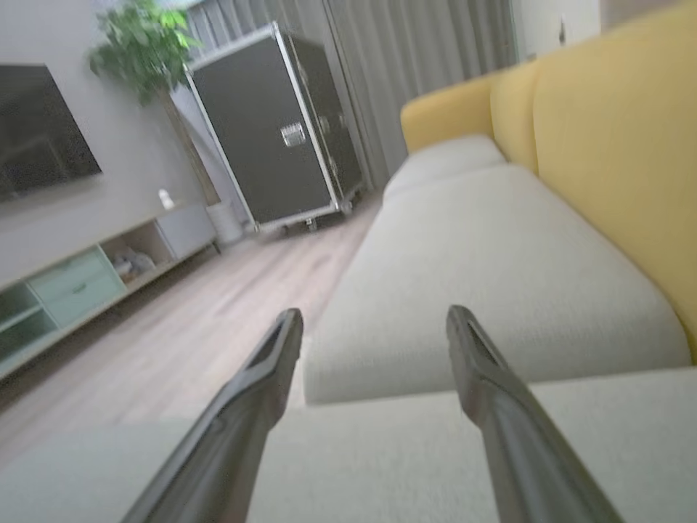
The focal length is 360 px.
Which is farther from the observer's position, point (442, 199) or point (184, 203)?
point (184, 203)

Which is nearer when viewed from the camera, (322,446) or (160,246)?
(322,446)

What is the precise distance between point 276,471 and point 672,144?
0.607 m

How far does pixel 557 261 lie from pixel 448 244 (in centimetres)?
22.3

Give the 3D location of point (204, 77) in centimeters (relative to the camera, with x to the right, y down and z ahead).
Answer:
(-94.5, -120.8, 248.3)

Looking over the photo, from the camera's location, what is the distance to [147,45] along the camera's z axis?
274.0 cm

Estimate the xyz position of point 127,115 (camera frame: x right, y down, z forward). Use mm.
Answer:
(-1751, -1152, 2987)

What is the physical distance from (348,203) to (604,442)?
2.666 m

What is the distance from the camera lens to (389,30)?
122.22 inches

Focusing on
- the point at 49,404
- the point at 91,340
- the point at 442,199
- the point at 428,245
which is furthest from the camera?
the point at 91,340

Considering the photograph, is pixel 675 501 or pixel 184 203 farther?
pixel 184 203

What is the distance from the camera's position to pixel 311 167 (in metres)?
2.556

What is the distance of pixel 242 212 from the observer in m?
3.879

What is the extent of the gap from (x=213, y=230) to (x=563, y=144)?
2.711 meters

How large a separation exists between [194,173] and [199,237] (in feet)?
3.081

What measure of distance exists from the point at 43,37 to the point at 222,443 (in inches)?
137.21

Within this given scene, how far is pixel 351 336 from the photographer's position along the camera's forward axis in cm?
57.0

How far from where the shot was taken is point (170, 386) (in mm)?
1326

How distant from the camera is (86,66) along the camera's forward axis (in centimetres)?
274.0

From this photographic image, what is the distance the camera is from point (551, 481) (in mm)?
56

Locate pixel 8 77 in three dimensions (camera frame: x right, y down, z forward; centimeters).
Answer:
(-196.6, -106.6, 214.9)

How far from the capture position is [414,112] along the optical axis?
254.7 centimetres

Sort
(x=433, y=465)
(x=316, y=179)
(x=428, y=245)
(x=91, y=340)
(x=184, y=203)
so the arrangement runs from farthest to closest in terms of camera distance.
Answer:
(x=184, y=203), (x=316, y=179), (x=91, y=340), (x=428, y=245), (x=433, y=465)
